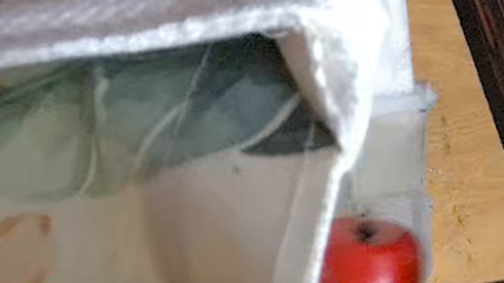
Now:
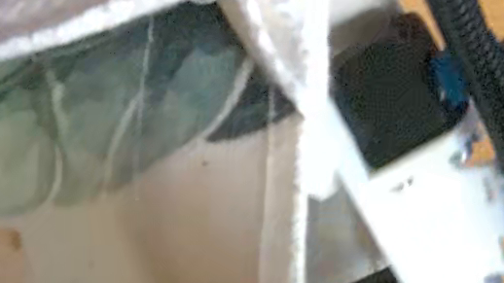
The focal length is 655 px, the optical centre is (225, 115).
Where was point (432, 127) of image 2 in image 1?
moved
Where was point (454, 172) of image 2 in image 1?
moved
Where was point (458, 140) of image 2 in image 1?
moved
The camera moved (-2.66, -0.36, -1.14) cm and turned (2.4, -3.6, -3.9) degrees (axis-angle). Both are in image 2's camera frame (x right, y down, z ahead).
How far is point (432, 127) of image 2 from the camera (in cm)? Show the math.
In image 1: it moved, so can't triangulate
Depth by eye ≈ 14.8 cm
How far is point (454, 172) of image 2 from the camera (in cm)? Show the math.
In image 1: it moved, so can't triangulate
Depth by eye ≈ 15.4 cm
